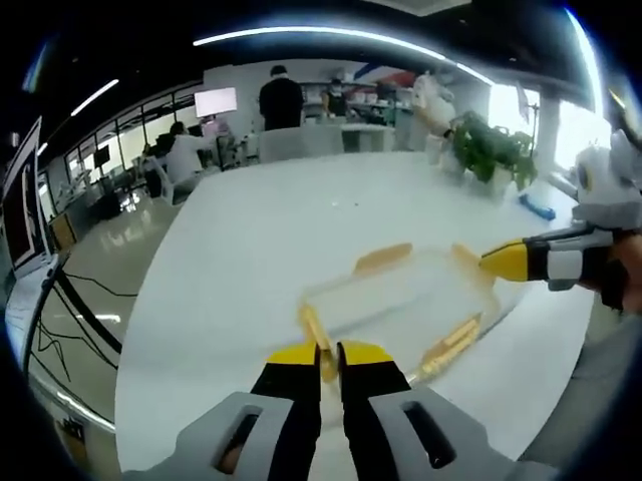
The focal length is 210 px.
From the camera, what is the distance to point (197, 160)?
149.1cm

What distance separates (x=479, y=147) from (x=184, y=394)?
938 mm

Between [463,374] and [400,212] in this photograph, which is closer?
[463,374]

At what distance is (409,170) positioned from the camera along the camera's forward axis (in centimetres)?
79.3

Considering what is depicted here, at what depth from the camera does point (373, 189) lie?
1.983 feet

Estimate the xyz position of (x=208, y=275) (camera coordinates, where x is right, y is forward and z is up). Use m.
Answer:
(-0.206, 0.326, -0.058)

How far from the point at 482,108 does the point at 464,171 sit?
4.725 meters

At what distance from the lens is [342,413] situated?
15.6cm

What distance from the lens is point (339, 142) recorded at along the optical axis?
3.333ft

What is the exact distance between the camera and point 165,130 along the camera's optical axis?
106.03 inches

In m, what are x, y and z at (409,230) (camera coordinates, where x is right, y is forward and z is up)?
(0.170, 0.414, 0.022)

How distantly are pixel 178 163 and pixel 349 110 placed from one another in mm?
2959

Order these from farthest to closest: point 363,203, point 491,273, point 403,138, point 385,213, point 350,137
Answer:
point 350,137
point 403,138
point 363,203
point 385,213
point 491,273

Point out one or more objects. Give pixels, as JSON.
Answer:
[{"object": "clear plastic food container", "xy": [401, 304]}]

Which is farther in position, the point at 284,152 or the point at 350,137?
the point at 350,137

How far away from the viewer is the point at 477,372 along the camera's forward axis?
0.165m

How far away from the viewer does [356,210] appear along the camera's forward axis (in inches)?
19.40

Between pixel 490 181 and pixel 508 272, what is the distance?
0.657m
